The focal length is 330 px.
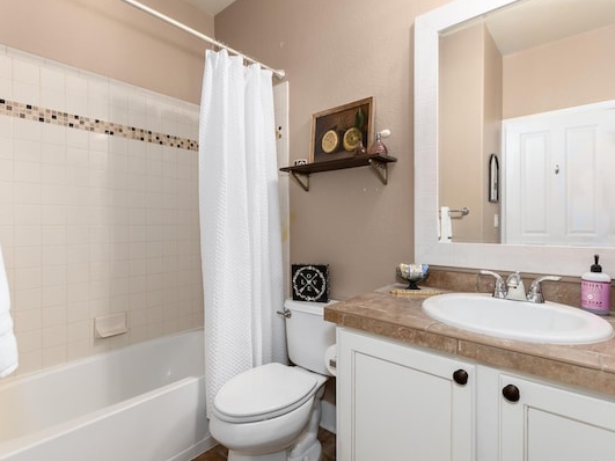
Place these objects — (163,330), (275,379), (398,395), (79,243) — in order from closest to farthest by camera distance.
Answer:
(398,395)
(275,379)
(79,243)
(163,330)

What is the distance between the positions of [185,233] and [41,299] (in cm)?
86

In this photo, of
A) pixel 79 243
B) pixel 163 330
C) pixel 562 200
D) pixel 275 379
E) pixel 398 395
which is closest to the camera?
pixel 398 395

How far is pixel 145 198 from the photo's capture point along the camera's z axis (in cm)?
197

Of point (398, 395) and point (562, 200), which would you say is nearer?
point (398, 395)

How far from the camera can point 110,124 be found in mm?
1818

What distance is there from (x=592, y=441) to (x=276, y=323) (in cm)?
134

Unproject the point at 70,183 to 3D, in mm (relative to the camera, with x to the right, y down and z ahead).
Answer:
(-1231, -243, 1656)

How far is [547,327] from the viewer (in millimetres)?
1065

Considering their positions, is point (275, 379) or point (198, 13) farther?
point (198, 13)

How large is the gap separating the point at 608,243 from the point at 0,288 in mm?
1692

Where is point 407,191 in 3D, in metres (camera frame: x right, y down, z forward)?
(0.44, -0.17, 1.51)

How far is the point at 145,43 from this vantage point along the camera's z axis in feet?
6.46

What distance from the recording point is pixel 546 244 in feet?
3.92

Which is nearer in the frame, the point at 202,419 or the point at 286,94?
the point at 202,419

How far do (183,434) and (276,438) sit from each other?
1.85 ft

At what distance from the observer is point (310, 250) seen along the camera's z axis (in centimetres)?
188

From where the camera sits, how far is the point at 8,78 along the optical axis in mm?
1464

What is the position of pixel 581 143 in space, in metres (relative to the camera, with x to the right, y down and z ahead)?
(0.90, -0.29, 1.14)

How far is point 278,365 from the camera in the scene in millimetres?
1554

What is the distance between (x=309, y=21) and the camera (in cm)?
183

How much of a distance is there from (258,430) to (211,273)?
66 centimetres

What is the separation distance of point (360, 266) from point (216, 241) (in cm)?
72
